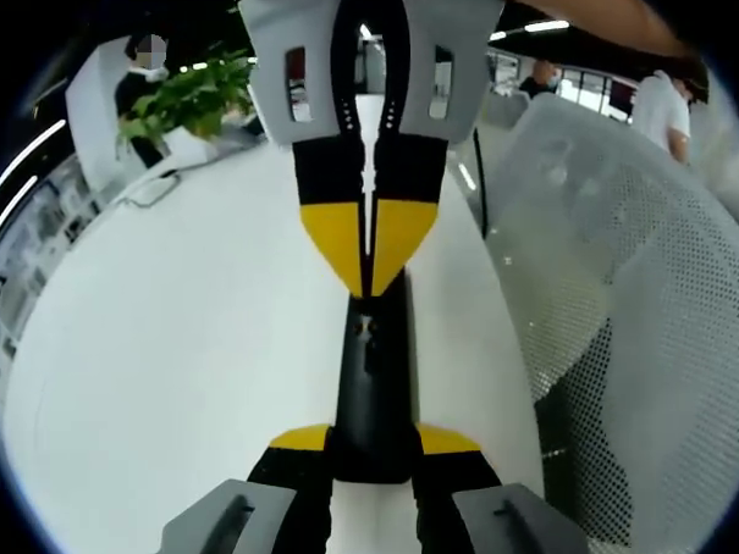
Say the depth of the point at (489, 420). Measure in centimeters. 12 centimeters
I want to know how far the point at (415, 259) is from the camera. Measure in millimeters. 213 millimeters
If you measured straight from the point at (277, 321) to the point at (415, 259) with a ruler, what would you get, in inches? 5 inches
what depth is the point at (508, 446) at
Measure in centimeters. 11 centimeters
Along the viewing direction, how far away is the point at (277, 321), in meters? 0.18 meters
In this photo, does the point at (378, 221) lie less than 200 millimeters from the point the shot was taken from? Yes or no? yes
